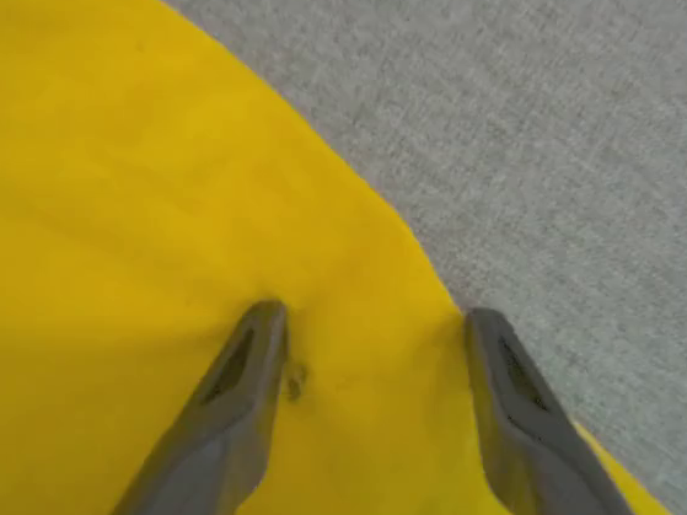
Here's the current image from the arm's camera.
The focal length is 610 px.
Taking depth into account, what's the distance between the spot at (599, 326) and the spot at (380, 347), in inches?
Around 1.5 inches.
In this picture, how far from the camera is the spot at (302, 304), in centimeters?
10.6 centimeters or so.
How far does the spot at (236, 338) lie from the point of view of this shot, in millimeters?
I'd estimate 96 millimeters.
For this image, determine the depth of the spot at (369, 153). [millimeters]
It's about 104 millimeters away.
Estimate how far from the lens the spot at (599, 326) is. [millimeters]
About 106 millimeters from the camera.
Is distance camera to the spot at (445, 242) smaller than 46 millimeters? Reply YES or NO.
NO.
